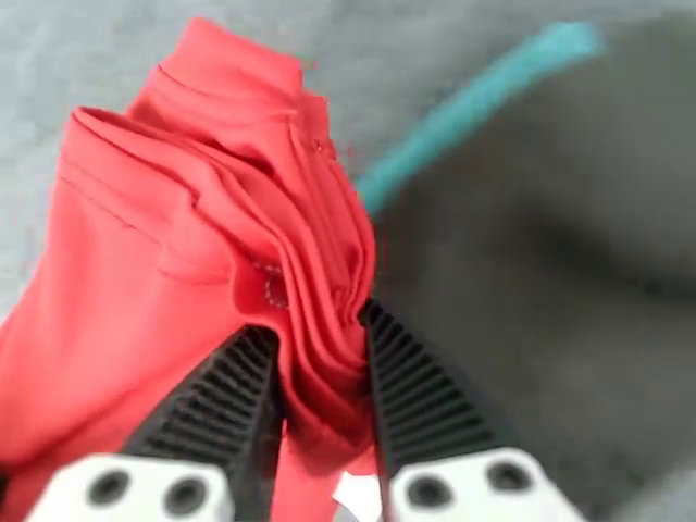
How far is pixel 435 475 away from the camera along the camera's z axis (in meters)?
0.076

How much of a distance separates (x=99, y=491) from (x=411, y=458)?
0.050 metres

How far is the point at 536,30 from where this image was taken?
0.235 metres

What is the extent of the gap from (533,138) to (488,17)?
0.234ft

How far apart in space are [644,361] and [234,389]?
0.172 metres

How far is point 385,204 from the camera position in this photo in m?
0.226

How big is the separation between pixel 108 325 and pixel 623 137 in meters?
0.206

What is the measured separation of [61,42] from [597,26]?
0.306 meters

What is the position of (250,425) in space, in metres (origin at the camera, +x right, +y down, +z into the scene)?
(-0.017, 0.031, 0.090)

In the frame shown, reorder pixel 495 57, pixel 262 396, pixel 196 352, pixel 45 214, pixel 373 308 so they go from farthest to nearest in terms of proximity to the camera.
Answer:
pixel 45 214 → pixel 495 57 → pixel 196 352 → pixel 373 308 → pixel 262 396

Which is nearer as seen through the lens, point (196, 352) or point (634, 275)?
point (196, 352)

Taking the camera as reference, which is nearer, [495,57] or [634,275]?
[634,275]

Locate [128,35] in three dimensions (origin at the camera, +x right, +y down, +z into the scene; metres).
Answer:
(-0.128, -0.131, 0.298)

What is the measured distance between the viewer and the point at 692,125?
0.196 m

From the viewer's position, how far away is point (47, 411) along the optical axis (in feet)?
0.502

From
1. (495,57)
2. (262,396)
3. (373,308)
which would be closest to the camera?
(262,396)

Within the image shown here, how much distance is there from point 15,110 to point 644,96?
357 mm

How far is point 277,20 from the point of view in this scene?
271 mm

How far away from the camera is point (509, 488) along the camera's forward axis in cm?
7.8

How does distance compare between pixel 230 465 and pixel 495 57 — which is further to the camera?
pixel 495 57

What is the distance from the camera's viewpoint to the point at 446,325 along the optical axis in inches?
8.62

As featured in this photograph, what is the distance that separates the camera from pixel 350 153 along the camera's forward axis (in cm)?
26.2

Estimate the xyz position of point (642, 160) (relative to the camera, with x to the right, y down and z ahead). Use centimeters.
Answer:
(12.2, -3.8, 20.1)
